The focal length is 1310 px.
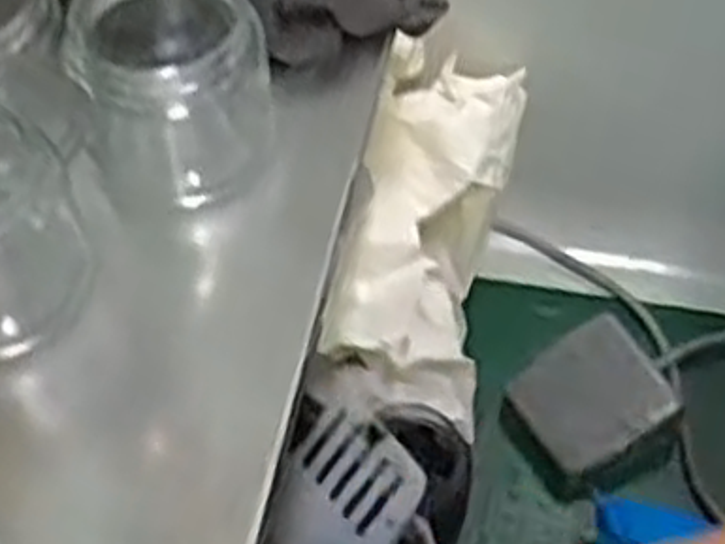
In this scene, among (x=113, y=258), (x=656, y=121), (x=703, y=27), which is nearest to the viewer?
(x=113, y=258)

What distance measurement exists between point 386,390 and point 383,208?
0.10 meters

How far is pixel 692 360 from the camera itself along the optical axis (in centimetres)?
78.7

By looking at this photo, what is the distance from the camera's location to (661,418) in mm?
733

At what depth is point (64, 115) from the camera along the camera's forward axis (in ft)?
1.48

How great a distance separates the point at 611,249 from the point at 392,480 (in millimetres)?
231

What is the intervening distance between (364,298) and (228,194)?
228 mm

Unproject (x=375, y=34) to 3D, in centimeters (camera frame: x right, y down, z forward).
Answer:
(0.5, -9.1, 50.1)

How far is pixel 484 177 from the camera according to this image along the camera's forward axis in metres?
0.71

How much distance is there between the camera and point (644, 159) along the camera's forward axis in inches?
29.62

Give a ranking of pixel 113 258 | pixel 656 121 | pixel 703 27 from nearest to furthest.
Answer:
1. pixel 113 258
2. pixel 703 27
3. pixel 656 121

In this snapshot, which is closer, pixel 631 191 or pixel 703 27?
pixel 703 27

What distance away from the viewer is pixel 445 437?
0.72 m

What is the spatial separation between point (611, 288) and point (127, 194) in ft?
1.40

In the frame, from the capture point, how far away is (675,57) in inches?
26.81

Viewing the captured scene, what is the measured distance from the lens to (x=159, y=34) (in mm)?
476

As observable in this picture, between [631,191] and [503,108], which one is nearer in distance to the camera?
[503,108]

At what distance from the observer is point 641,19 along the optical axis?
665 millimetres

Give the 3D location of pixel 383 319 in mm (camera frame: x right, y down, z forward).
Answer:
(11, 26, 712)

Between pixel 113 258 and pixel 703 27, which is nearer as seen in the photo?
pixel 113 258

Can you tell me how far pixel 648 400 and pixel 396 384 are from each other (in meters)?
0.15

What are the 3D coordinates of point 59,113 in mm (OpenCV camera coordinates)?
(-104, -54, 451)

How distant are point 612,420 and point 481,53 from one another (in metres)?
0.22
